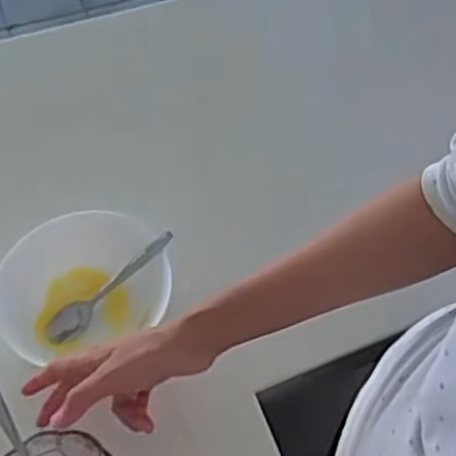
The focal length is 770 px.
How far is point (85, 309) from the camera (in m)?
0.660
